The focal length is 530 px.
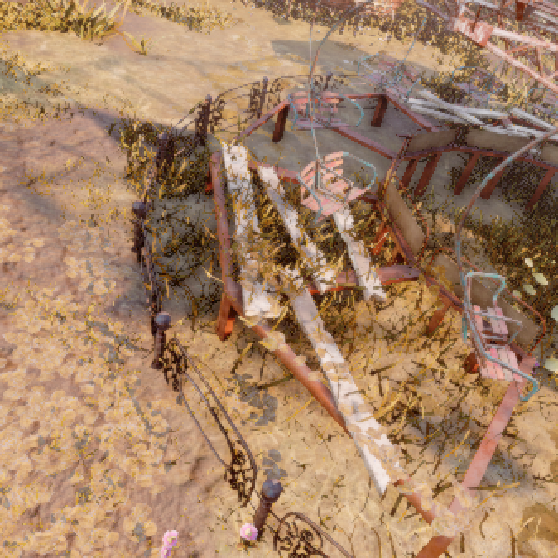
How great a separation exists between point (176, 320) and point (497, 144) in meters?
8.04

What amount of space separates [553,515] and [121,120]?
837 centimetres

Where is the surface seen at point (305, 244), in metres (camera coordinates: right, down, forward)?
(0.34, -0.43, 6.56)

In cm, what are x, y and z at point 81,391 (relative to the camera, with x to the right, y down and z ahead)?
(-191, 110, 516)

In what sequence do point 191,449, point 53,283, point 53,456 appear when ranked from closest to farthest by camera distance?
1. point 53,456
2. point 191,449
3. point 53,283

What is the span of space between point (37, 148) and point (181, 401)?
17.8 feet

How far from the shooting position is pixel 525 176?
512 inches

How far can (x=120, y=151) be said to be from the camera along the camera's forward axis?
8.93 m

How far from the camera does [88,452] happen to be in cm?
473

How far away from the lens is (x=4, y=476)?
4269mm

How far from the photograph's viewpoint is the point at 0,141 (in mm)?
8432

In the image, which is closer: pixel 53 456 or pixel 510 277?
pixel 53 456

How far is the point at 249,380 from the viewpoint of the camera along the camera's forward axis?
19.0ft

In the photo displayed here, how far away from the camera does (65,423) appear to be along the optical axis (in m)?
4.87

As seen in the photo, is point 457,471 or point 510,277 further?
point 510,277

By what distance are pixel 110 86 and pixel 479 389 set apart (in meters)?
9.14

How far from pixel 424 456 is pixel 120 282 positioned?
159 inches

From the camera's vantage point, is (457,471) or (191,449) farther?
(457,471)

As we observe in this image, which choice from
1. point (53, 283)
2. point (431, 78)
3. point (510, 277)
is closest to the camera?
point (53, 283)

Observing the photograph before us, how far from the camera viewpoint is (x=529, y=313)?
313 inches

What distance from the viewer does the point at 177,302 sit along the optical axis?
20.4 ft

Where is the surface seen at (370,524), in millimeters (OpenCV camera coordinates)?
(833, 2230, 4795)

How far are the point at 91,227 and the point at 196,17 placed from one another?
1097cm
